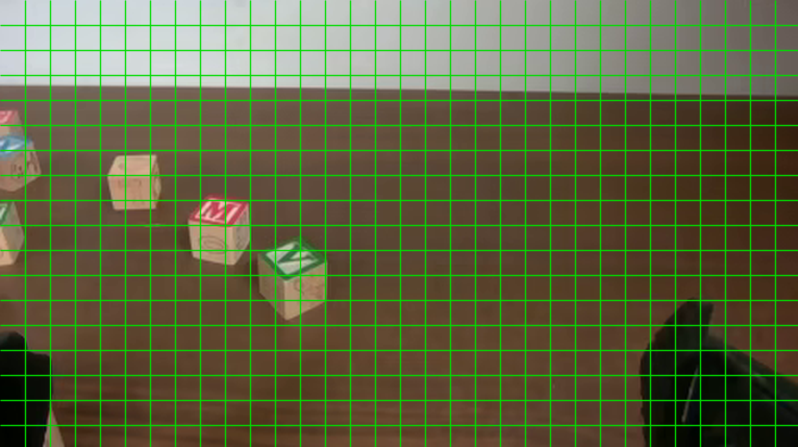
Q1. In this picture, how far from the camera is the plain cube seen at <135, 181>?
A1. 41.4 centimeters

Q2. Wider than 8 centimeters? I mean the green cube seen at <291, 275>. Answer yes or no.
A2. no

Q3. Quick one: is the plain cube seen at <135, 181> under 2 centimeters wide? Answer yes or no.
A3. no

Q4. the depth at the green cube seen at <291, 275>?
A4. 32.2 centimeters

